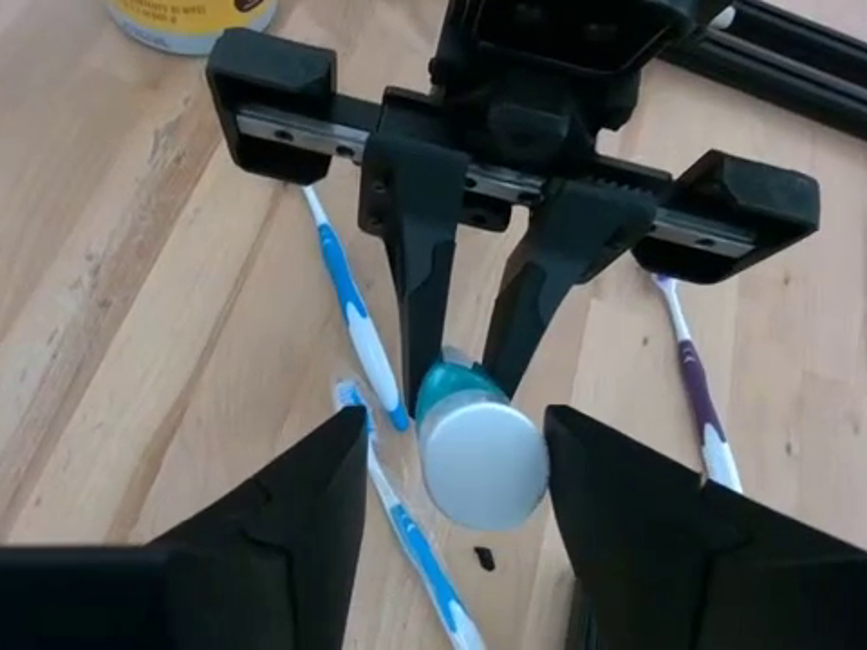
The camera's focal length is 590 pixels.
> So how far is the white cap at (481, 441) from the purple-handled toothbrush at (714, 443)?
Options: 27.3 centimetres | 51.1 centimetres | 14.5 centimetres
27.3 centimetres
> What would you say the width of the white cap at (481, 441) is?
Options: 3.9 centimetres | 2.3 centimetres
2.3 centimetres
> Is it the purple-handled toothbrush at (714, 443) or the white cap at (481, 441) that's closer to the camera?
Options: the purple-handled toothbrush | the white cap
the white cap
